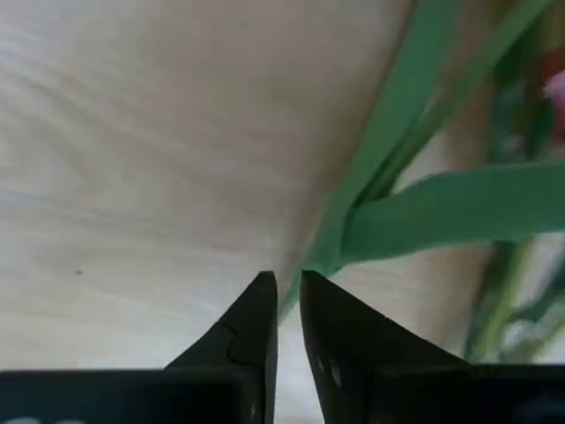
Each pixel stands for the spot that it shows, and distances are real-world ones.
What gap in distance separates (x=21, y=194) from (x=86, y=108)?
0.03 metres

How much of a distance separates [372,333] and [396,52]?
72 millimetres

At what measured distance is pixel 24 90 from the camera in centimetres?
8.8

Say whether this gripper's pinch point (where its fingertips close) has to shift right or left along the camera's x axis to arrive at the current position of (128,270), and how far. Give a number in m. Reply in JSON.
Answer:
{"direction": "left", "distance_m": 0.051}

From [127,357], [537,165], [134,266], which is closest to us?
[537,165]

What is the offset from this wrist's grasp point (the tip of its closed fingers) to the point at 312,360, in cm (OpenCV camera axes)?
(0.6, 1.6, -1.7)

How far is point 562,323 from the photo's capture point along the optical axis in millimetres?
175

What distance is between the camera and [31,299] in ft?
0.39

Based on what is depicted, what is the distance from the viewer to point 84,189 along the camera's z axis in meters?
0.10

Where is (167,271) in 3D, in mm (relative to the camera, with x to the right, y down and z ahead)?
(-38, 20, 124)

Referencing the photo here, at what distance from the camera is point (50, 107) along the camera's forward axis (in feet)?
0.30

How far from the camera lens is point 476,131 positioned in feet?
0.39

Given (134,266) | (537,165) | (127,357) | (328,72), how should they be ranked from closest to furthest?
(537,165) < (328,72) < (134,266) < (127,357)

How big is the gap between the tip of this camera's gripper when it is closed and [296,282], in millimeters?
28

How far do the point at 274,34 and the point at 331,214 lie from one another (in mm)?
55

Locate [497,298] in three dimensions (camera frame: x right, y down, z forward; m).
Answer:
(0.084, 0.034, 0.157)

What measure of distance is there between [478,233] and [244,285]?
7.6 cm

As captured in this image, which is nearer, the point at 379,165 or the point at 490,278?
the point at 379,165

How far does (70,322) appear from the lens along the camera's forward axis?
12.8 cm

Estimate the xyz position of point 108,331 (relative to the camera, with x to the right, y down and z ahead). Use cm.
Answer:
(-6.3, 4.4, 13.3)

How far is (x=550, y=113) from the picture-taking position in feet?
0.37

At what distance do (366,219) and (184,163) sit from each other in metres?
0.05

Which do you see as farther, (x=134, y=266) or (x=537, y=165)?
(x=134, y=266)

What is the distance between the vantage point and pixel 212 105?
0.10 metres

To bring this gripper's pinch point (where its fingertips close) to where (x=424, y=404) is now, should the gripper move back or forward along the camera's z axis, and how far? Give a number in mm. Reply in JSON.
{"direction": "back", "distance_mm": 65}

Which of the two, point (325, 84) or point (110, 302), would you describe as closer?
point (325, 84)

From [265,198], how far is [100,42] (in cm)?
6.0
